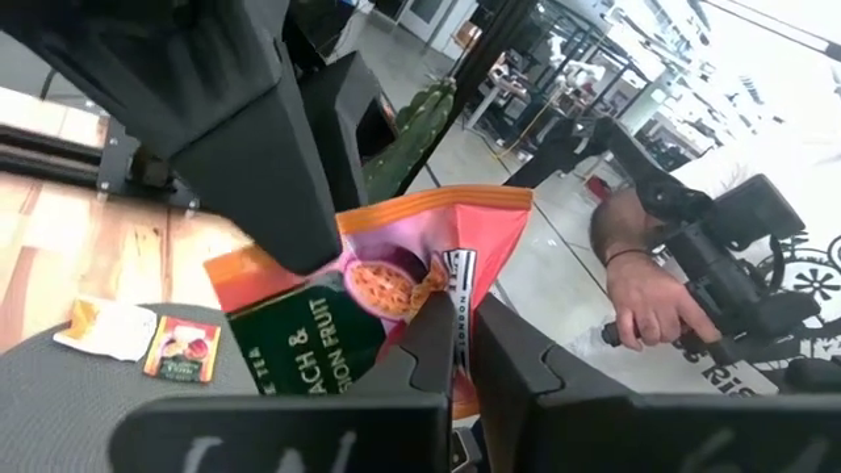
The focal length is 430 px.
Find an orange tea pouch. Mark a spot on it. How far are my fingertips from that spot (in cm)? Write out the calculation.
Where the fingertips would meet: at (463, 315), depth ≈ 11.0 cm
Orange tea pouch: at (319, 322), depth ≈ 9.9 cm
Ahead = object depth − fingertip depth = 9.9 − 11.0 = -1.1 cm
Right of the fingertips ≈ -3.4 cm
Down from the fingertips ≈ 0.0 cm
Total distance = √(ahead² + right² + down²) = √((-1.1)² + (-3.4)² + 0.0²) = 3.6 cm
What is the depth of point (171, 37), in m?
0.09
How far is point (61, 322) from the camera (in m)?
0.43
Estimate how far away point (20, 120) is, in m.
0.58
